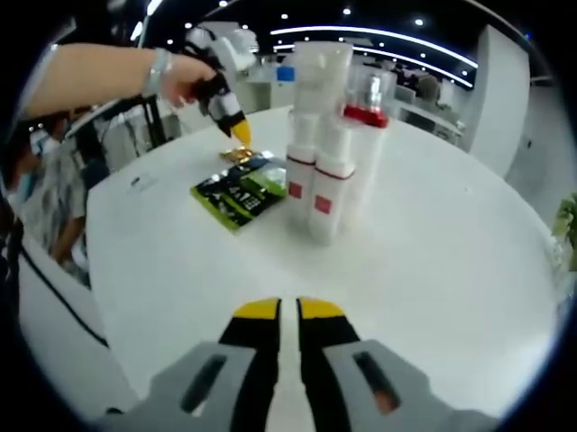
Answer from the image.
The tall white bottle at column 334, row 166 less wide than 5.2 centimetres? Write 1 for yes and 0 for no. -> 1
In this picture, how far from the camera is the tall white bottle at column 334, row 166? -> 13.2 centimetres
